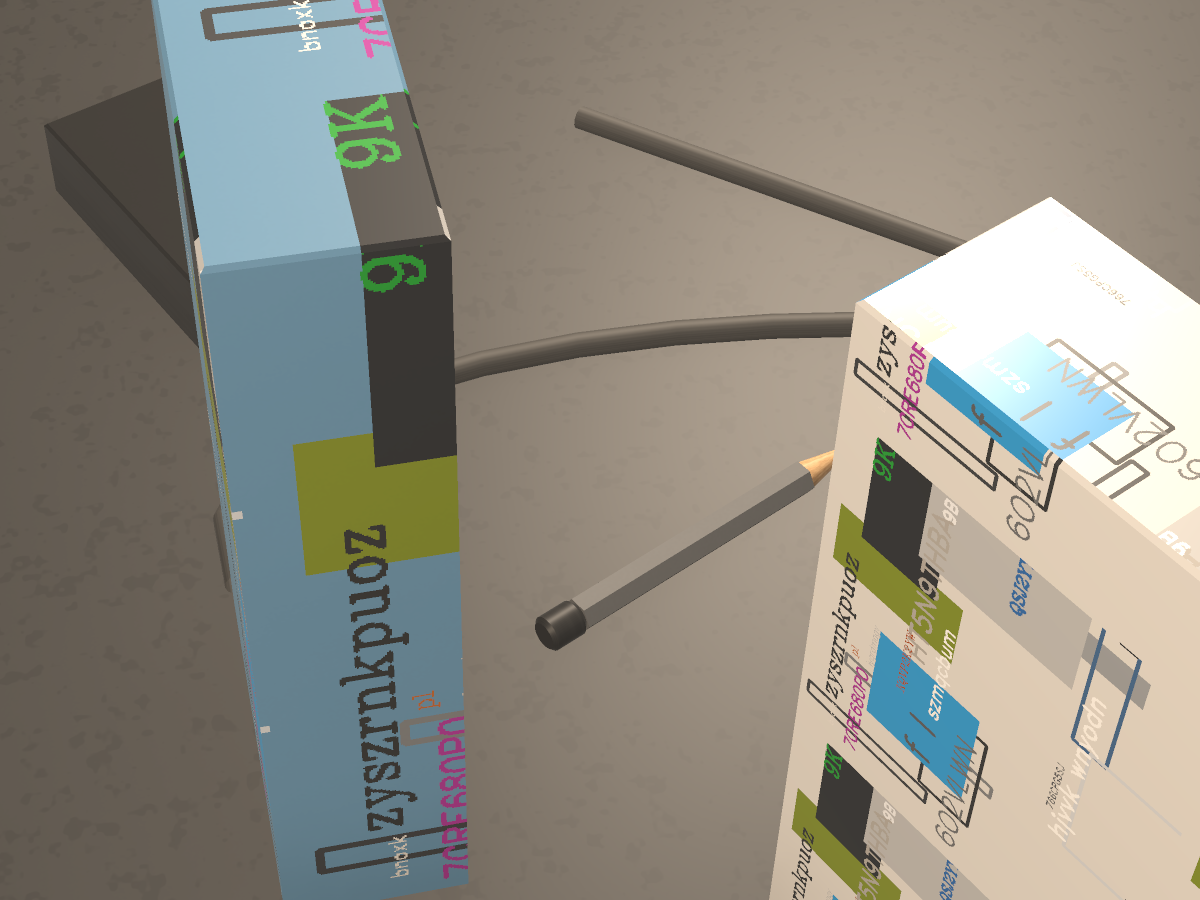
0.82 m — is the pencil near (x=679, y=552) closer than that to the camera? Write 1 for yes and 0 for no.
1
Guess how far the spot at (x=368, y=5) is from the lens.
0.378 m
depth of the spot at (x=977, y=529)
0.344 m
